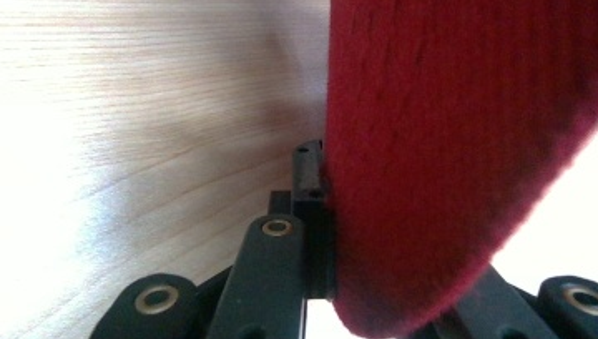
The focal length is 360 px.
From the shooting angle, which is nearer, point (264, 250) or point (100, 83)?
point (264, 250)

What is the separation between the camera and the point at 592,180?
202mm

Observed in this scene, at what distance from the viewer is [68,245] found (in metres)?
0.099

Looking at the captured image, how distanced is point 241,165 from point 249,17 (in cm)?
7.9

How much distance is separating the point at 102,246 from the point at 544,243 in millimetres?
180

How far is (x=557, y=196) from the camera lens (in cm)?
18.4

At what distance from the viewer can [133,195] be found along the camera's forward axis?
4.37 inches

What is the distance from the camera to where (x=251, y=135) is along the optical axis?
0.136 meters

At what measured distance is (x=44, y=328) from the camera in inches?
3.50

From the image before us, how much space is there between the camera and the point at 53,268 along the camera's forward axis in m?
0.095

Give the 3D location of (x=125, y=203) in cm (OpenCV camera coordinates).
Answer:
(-5.2, 1.0, 10.9)

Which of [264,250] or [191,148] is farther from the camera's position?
[191,148]

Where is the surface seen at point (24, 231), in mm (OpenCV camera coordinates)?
(-74, 17, 96)

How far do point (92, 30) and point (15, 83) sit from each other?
0.034 meters

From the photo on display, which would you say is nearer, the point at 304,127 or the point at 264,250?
the point at 264,250

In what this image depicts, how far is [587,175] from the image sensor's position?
0.203m
